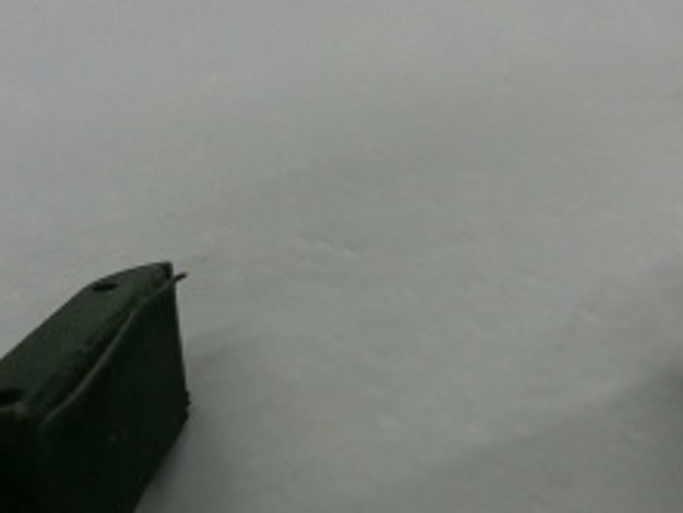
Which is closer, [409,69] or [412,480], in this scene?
[412,480]

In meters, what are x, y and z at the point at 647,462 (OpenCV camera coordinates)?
(0.044, 0.030, 0.094)

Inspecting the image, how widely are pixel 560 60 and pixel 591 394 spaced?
0.069m

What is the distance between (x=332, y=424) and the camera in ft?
0.329

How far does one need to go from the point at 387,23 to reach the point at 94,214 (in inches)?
2.74

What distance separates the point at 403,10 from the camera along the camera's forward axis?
141mm

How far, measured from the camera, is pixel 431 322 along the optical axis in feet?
0.350

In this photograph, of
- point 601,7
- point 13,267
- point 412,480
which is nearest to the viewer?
point 412,480

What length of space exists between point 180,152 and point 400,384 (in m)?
0.060

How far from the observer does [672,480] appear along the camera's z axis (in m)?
0.092

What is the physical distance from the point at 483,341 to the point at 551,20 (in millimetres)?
74

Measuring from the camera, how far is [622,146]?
12.0cm

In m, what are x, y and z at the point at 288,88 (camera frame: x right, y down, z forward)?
(-0.010, -0.033, 0.132)

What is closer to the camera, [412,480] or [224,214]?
[412,480]

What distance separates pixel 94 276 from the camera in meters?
0.115

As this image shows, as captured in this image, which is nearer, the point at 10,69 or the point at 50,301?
the point at 50,301

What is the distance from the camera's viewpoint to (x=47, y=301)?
0.113m

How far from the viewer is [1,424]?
5.9 centimetres

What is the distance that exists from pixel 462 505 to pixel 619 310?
0.040 meters

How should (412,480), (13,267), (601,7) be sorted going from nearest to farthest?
1. (412,480)
2. (13,267)
3. (601,7)

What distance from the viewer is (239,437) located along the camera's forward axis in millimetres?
100

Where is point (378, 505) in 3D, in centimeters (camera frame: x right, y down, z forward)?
(0.5, 3.5, 9.4)
